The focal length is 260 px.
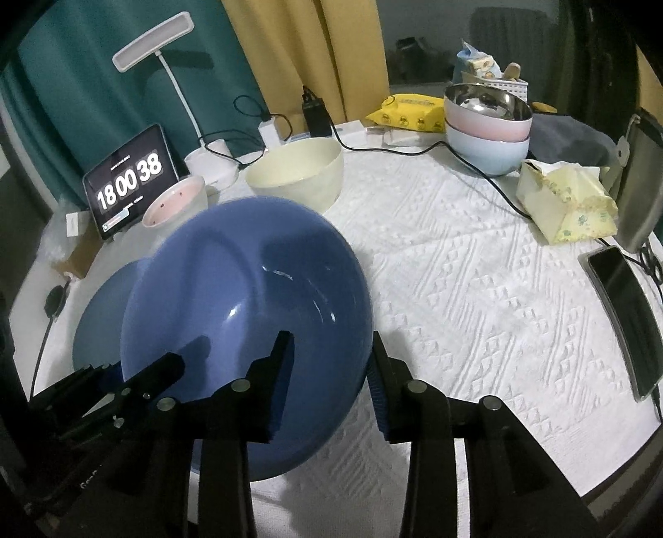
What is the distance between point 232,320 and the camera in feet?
0.614

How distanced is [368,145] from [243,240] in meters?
0.313

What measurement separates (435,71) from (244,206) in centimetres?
70.8

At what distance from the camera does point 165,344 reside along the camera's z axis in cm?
14.9

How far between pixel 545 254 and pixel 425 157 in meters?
0.223

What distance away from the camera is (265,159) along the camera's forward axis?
0.308 m

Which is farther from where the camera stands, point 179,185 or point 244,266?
point 179,185

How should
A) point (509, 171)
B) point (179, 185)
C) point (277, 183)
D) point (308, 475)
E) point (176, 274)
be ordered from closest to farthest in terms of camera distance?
1. point (308, 475)
2. point (176, 274)
3. point (509, 171)
4. point (277, 183)
5. point (179, 185)

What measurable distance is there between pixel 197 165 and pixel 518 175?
1.747ft

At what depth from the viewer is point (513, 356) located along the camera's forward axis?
14.6 cm

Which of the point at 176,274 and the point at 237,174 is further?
the point at 237,174

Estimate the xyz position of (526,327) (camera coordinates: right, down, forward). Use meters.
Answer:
(0.158, 0.046, 0.155)

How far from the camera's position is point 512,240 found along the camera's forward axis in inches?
8.15

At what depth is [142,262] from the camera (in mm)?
291

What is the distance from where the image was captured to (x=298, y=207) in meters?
0.148

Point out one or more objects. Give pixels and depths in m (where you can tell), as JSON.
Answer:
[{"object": "white tablecloth", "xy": [476, 289], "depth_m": 0.190}, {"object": "phone", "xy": [625, 315]}, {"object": "tissue pack", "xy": [568, 203]}]

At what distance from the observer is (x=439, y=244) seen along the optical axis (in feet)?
0.754

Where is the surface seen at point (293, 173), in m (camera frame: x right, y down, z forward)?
(-0.048, -0.135, 0.335)
